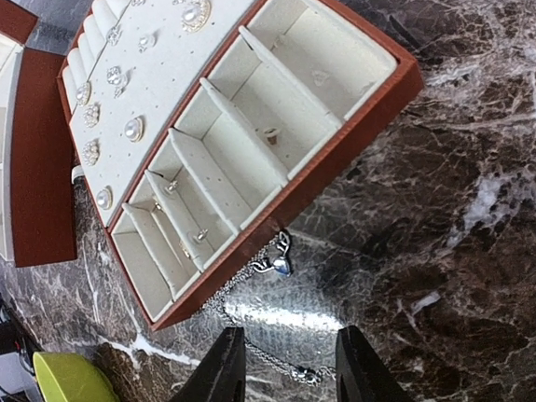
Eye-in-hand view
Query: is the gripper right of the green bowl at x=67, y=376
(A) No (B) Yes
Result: (B) Yes
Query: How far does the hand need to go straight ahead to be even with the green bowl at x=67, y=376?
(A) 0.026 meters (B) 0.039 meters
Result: (A) 0.026 meters
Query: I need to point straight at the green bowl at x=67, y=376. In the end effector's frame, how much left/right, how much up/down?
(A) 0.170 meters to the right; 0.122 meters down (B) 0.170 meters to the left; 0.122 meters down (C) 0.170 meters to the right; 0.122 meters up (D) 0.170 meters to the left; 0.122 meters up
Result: (B) 0.170 meters to the left; 0.122 meters down
